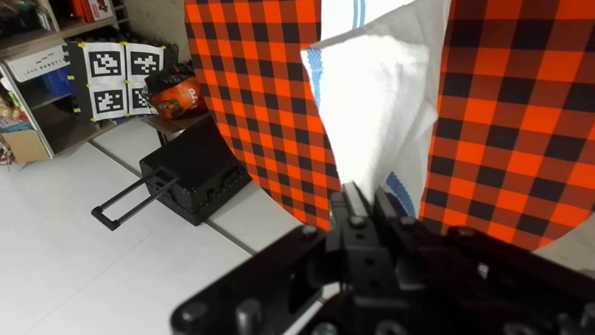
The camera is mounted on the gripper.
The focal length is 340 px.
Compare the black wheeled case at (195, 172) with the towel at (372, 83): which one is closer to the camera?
Looks like the towel.
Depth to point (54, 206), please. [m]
Estimated at 1.887 m.
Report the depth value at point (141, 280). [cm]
Maybe 160.6 cm.
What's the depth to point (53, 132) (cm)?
222.8 cm or so.
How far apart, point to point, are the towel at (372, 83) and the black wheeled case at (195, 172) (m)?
1.713 m
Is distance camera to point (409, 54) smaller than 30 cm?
yes
